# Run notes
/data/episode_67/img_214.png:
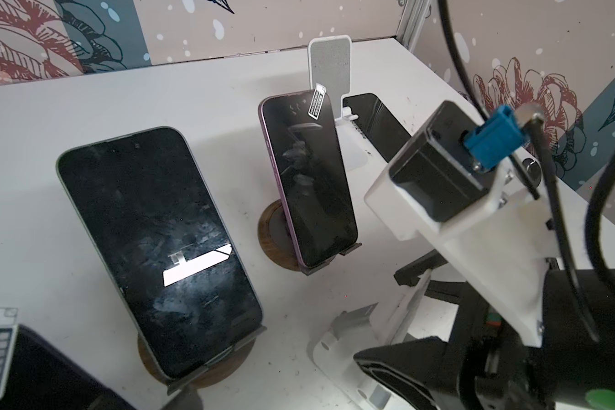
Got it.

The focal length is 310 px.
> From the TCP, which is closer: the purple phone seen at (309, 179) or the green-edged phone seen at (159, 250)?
It would be the green-edged phone.
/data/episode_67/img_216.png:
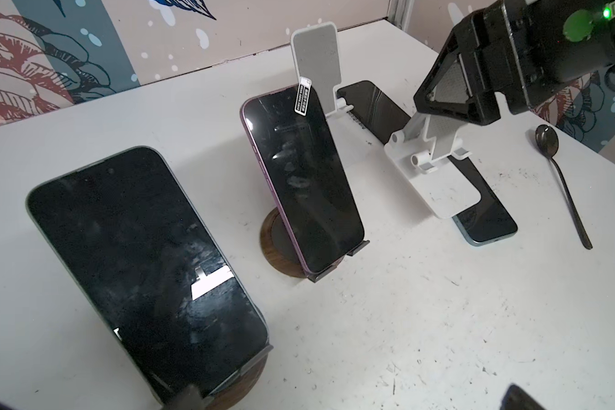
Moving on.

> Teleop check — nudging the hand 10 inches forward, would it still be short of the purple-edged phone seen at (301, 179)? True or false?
False
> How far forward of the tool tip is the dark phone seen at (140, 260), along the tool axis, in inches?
3.7 inches from the fingertips.
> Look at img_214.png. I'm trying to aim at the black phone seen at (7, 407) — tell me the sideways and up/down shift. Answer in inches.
Just 4.5 inches left and 0.4 inches down.
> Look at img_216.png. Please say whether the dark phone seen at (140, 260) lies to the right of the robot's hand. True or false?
False
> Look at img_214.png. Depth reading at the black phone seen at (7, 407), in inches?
I'd estimate 4.0 inches.
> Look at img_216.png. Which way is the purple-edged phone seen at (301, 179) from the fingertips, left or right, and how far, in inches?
Around 1.5 inches left.
